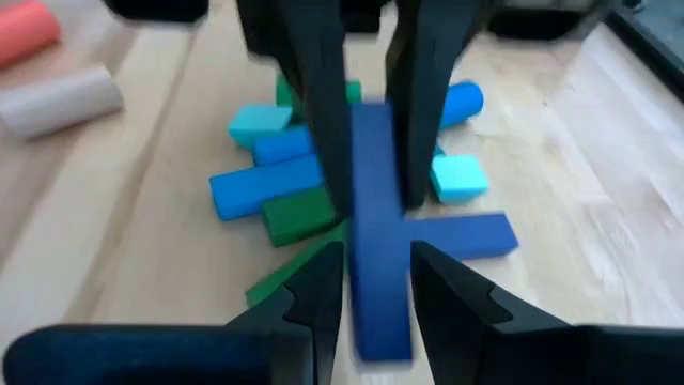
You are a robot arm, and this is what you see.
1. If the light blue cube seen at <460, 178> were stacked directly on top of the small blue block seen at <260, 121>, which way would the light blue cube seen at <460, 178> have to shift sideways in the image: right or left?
Left
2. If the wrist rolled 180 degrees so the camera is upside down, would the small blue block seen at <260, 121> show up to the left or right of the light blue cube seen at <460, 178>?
Right
